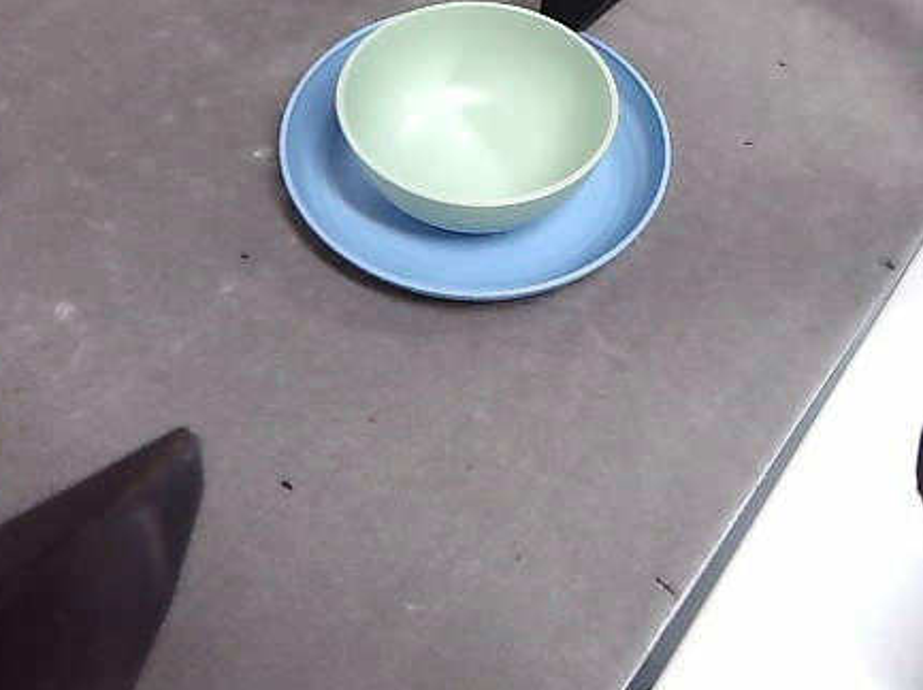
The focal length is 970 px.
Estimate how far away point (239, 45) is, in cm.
56.8
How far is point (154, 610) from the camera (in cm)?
11.0
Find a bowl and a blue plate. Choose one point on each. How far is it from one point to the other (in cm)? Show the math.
Bowl: pixel (474, 105), depth ≈ 53.0 cm
Blue plate: pixel (536, 258), depth ≈ 48.2 cm
Gap across the image ≈ 9.0 cm
Depth gap = 53.0 - 48.2 = 4.8 cm
Distance = sqrt(gap across the image^2 + depth gap^2) = sqrt(9.0^2 + 4.8^2) = 10.2 cm
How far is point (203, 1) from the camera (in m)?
0.590
